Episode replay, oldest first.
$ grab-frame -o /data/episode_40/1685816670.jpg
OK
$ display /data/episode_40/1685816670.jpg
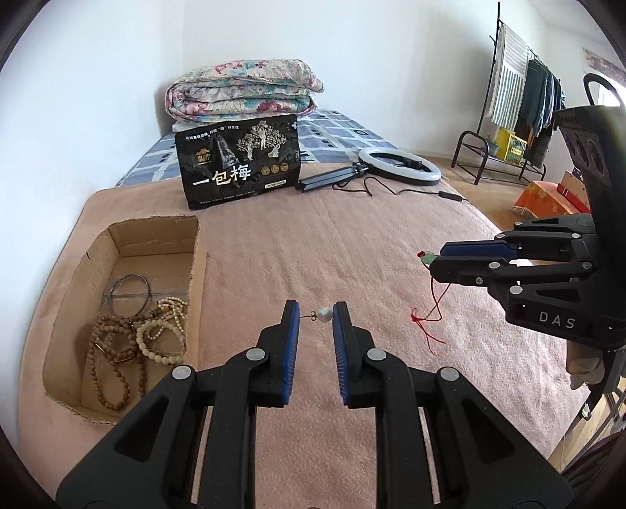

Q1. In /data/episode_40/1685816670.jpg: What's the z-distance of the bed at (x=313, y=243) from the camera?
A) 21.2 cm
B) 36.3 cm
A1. B

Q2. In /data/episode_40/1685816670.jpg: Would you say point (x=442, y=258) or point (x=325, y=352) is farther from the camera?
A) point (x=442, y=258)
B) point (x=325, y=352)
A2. B

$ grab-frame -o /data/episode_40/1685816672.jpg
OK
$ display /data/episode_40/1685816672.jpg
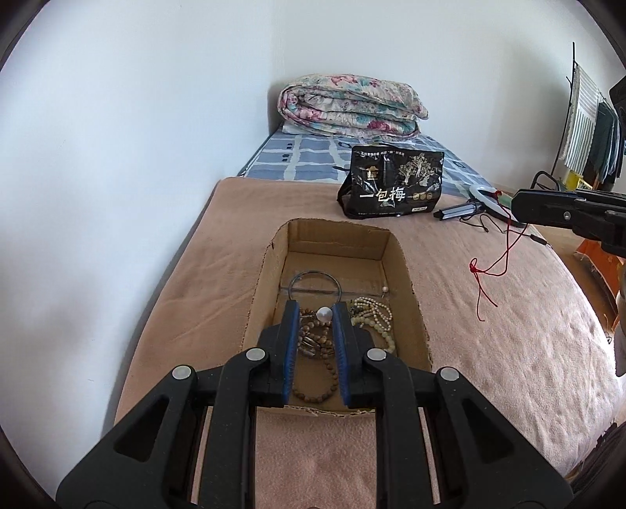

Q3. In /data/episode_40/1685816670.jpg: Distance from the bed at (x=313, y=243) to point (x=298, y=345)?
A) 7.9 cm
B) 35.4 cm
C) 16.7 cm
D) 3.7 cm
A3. C

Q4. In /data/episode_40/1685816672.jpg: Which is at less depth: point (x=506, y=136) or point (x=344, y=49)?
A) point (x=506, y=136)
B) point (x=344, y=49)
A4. B

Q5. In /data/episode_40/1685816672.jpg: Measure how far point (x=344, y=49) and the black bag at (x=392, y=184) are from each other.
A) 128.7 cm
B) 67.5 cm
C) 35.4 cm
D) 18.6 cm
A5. A

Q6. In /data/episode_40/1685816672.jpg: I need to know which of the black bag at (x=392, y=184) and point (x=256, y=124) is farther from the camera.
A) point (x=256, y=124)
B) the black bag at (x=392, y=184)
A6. A

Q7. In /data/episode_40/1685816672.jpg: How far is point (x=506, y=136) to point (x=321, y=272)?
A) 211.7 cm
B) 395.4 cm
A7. A

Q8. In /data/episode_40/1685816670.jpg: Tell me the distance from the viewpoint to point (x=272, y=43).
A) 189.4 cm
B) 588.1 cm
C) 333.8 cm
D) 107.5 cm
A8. D

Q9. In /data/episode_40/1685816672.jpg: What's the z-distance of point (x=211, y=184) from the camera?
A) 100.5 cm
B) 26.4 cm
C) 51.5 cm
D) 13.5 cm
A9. C

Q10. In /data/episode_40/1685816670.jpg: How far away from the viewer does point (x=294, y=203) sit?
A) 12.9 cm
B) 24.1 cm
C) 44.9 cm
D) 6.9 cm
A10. C

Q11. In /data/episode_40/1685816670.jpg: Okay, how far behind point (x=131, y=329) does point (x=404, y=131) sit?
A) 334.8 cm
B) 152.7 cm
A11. B

